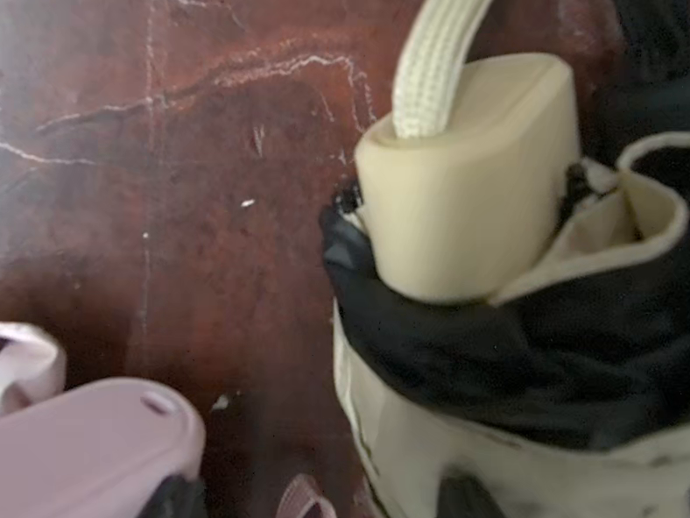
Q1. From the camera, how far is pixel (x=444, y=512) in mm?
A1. 95

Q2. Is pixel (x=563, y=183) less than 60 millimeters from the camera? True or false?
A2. False

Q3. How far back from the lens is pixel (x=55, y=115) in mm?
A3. 113

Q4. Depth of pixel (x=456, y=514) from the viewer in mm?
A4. 91

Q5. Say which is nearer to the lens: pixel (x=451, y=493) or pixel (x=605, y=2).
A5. pixel (x=451, y=493)

